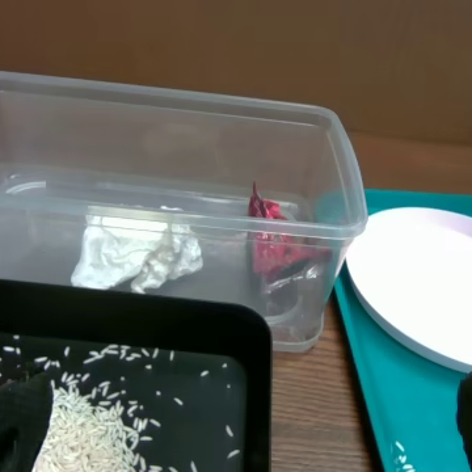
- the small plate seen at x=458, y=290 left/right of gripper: Right.
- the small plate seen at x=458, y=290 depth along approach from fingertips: 22.7 centimeters.
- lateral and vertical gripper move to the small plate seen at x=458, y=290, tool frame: 16.7 centimeters right, 12.3 centimeters down.
